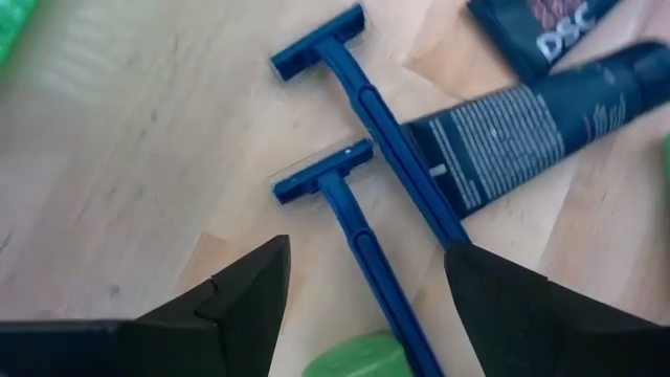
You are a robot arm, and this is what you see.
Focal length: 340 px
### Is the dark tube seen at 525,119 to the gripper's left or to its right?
Right.

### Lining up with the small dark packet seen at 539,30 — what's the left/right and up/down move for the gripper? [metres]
Right: 0.072 metres and up: 0.070 metres.

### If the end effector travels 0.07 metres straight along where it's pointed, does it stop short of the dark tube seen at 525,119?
No.

